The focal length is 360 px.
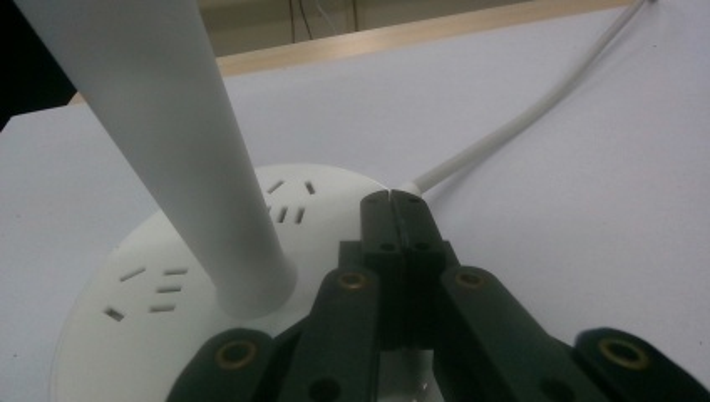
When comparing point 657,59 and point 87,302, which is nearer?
point 87,302

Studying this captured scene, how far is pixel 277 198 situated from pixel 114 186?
0.12 metres

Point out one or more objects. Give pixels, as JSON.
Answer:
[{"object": "white cord", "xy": [518, 126]}]

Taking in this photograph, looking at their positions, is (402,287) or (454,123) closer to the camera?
(402,287)

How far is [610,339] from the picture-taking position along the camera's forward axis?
56 mm

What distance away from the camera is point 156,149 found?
0.07 m

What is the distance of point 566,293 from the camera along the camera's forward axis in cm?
12.9

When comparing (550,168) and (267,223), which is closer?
(267,223)

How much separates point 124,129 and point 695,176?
218 mm

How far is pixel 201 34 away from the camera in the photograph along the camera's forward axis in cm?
6.2

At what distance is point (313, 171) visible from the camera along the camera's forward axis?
0.14m

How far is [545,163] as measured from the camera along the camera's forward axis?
0.584ft

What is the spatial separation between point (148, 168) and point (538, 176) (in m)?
0.16

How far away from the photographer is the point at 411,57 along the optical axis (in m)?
0.27

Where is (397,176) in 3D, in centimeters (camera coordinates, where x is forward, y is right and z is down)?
(18.2, 2.2, -1.2)

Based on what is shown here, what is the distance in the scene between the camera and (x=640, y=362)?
0.170 feet

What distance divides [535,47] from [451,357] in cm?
26.6

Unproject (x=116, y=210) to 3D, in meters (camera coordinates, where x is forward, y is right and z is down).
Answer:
(0.186, -0.123, 0.005)
